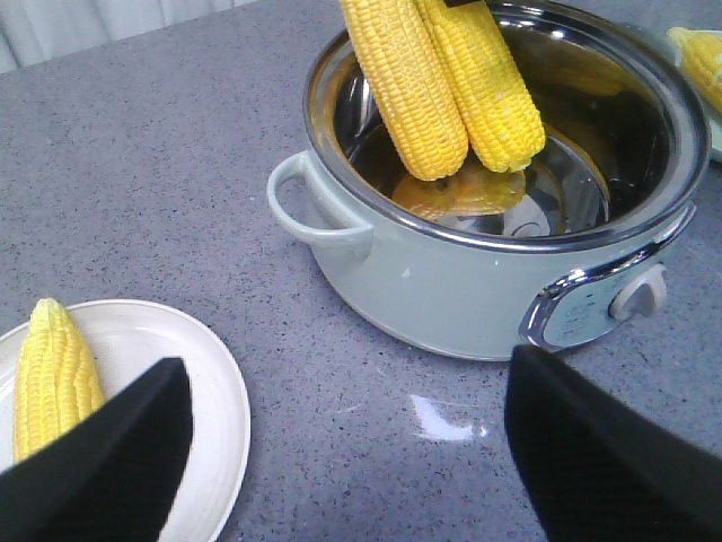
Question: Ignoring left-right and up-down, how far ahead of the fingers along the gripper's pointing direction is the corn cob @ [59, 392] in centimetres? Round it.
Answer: 17 cm

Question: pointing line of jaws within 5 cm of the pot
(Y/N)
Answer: N

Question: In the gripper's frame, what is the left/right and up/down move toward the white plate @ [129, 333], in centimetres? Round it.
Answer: Left by 15 cm, down by 12 cm

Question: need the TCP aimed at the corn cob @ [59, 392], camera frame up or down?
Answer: Down

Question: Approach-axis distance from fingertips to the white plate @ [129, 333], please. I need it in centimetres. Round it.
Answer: 23 cm

